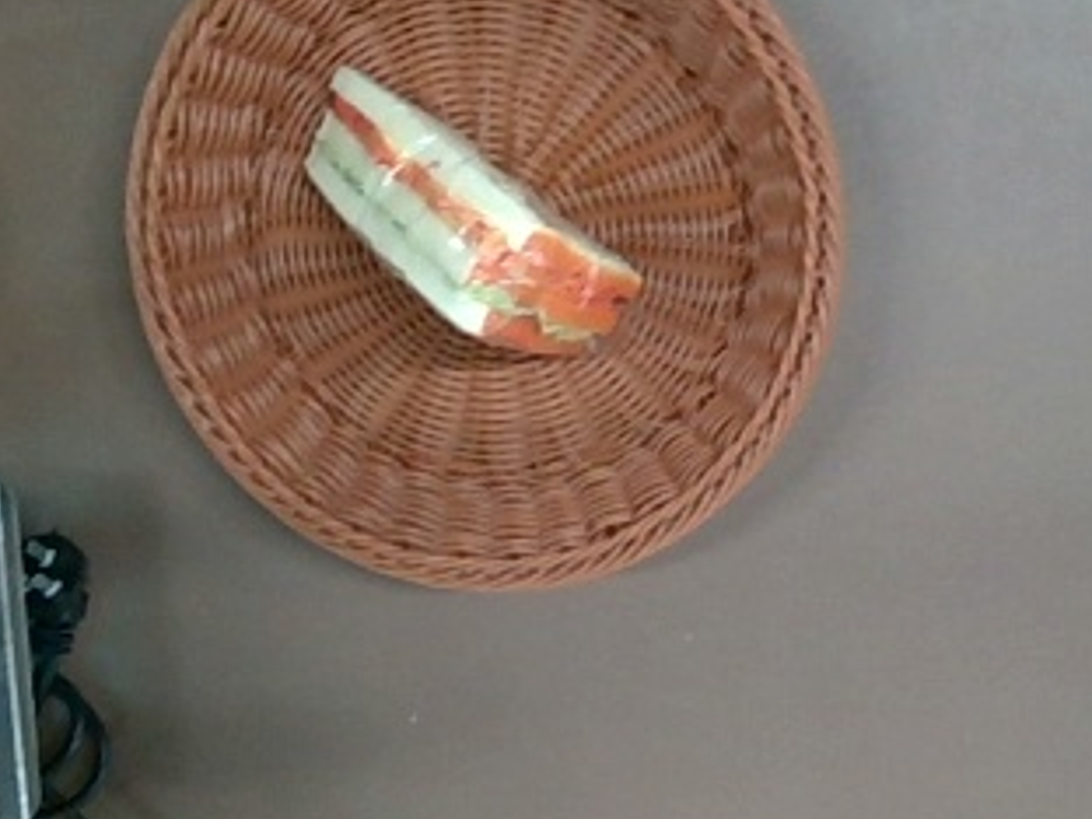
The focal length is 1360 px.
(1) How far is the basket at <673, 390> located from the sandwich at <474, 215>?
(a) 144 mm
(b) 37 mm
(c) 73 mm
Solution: (a) 144 mm
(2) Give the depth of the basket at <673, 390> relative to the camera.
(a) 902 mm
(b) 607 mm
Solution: (b) 607 mm
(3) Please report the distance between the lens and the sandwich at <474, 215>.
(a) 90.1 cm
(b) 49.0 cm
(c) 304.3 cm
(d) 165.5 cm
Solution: (b) 49.0 cm
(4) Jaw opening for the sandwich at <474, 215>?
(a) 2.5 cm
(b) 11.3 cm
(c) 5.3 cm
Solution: (c) 5.3 cm
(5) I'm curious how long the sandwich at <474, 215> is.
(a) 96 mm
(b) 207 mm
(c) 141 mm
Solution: (c) 141 mm
